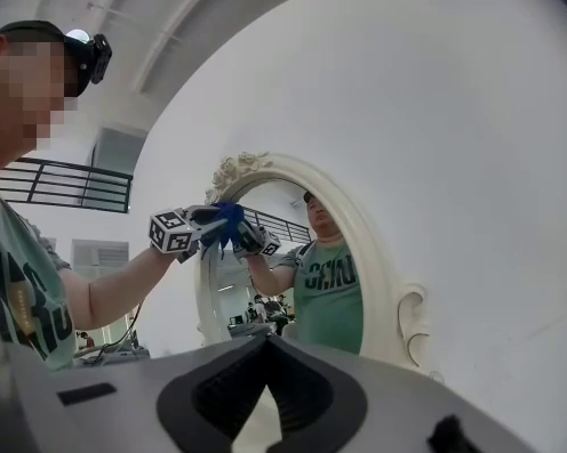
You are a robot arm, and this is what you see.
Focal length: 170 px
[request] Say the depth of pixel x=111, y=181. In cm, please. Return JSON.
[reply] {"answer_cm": 212.1}
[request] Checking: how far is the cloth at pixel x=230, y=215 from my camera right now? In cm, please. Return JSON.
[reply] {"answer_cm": 47.1}
